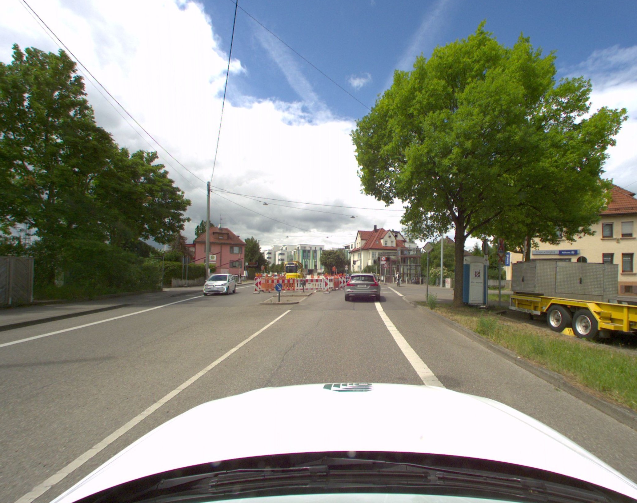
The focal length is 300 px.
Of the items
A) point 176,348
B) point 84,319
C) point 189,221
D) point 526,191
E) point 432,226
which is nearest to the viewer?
point 176,348

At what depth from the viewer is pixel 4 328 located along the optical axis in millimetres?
8854

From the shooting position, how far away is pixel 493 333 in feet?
19.7

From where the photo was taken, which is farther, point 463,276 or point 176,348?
point 463,276

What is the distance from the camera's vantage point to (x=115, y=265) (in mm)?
17278

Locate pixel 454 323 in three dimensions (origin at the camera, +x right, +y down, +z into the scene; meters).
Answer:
(3.70, 1.91, 7.65)

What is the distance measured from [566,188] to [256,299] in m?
15.1

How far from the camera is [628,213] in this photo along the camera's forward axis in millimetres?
25304

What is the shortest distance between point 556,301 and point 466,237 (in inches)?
195

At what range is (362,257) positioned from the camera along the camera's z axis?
72.7m

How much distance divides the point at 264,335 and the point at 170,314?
20.4ft

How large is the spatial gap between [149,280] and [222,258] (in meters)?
39.5

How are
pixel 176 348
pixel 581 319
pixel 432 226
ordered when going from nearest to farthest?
pixel 176 348
pixel 581 319
pixel 432 226

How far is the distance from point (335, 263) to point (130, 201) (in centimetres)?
5806

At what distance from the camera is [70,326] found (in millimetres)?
9356

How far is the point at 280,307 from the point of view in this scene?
13255 millimetres

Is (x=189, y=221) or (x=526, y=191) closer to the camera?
(x=526, y=191)

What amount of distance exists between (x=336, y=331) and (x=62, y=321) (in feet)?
30.7

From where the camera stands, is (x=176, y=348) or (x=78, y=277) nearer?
(x=176, y=348)

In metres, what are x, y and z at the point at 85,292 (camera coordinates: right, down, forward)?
(-11.39, 2.03, 15.70)

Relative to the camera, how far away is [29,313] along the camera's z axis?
11145 mm

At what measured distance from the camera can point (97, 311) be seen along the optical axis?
12.6 metres

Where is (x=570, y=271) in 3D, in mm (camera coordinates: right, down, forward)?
(7801, 597, 8526)
